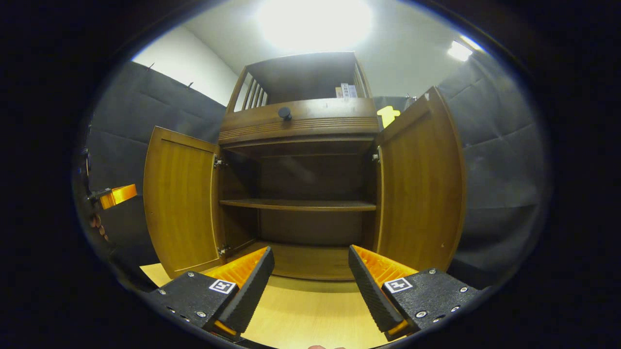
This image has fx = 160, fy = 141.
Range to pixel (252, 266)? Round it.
10 centimeters
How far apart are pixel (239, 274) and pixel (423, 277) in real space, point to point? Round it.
12 centimeters
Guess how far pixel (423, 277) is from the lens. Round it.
6 centimeters
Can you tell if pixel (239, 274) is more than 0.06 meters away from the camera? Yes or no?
yes
